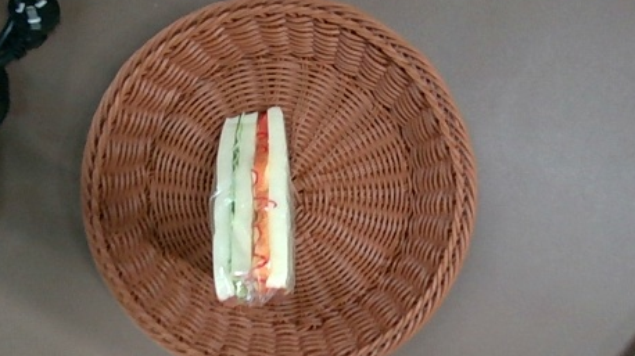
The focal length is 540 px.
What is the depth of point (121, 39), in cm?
43.2
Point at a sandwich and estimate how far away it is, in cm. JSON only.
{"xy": [254, 209], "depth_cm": 35.9}
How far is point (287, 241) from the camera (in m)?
0.35
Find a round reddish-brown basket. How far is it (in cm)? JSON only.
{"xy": [383, 182], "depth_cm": 42.6}
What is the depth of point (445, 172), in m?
0.39
